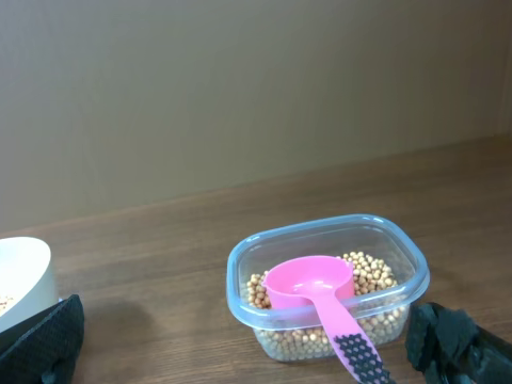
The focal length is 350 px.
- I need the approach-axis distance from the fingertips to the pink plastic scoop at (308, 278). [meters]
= 0.180
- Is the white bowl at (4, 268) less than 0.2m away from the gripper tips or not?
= No
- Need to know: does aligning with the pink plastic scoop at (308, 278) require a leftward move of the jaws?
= No
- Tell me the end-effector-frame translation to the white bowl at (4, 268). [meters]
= left by 0.266; down by 0.157; forward by 0.227
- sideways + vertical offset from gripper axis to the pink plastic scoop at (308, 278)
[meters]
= right by 0.051; down by 0.130
